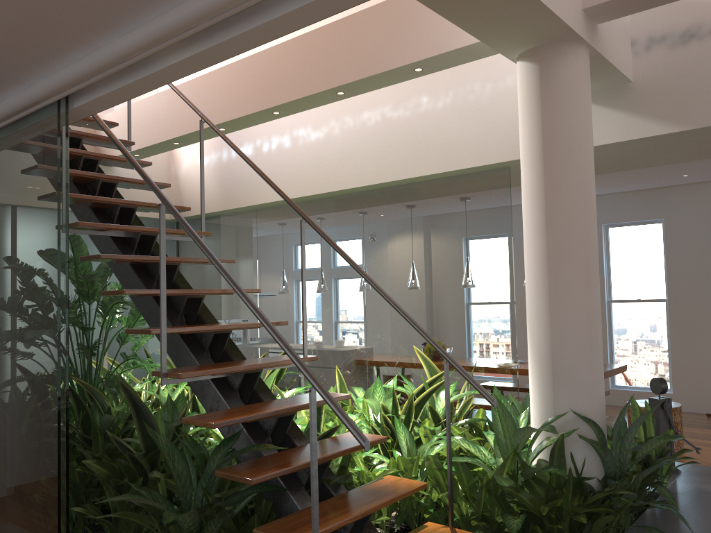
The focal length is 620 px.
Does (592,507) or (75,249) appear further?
(75,249)

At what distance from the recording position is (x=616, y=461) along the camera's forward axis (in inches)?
110

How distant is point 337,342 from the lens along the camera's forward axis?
15.7ft

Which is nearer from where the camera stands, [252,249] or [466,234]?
[466,234]

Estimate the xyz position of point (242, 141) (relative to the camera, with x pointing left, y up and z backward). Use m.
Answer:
(0.98, 1.09, -5.34)

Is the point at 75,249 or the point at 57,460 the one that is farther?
the point at 75,249

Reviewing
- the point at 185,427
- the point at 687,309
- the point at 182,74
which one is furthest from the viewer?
the point at 687,309

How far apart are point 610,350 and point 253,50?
5781mm

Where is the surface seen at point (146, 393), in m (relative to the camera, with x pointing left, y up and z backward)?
(1.62, -0.99, -4.77)

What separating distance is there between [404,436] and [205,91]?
2844 millimetres

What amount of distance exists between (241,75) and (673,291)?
19.3 ft

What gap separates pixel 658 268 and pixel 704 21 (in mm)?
5180

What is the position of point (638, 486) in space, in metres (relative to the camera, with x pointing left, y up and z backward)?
(-1.29, -1.00, -2.80)

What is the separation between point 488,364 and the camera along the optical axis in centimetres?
397

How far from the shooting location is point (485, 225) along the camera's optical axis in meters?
4.00

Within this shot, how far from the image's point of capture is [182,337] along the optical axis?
109 inches

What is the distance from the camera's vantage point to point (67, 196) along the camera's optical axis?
253cm

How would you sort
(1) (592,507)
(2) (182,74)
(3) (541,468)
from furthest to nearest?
(3) (541,468) > (1) (592,507) > (2) (182,74)

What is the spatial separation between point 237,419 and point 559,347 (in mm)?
1406

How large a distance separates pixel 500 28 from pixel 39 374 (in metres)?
2.40

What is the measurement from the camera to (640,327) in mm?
7768

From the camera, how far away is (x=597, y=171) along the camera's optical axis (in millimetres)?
4161

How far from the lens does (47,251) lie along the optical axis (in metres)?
2.53
